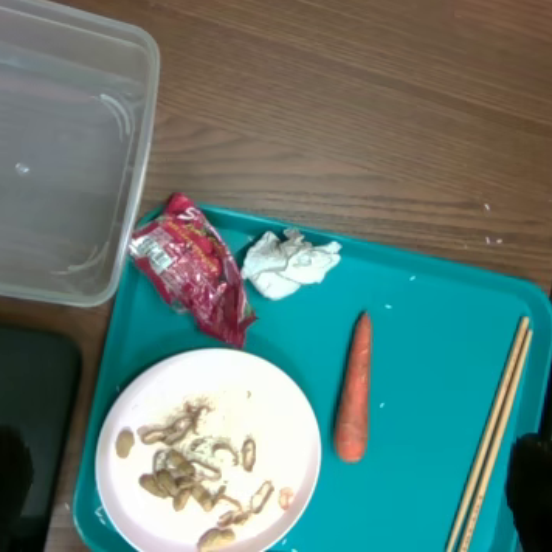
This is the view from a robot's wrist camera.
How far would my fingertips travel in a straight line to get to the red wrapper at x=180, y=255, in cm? Roughly 32.3 centimetres
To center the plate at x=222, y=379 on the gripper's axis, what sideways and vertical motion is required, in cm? Left by 4.0 centimetres and down by 19.6 centimetres
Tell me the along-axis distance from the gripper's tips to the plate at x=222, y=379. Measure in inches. Roughly 10.8 inches
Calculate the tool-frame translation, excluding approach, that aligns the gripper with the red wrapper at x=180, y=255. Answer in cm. Left by 7.2 centimetres and down by 9.3 centimetres
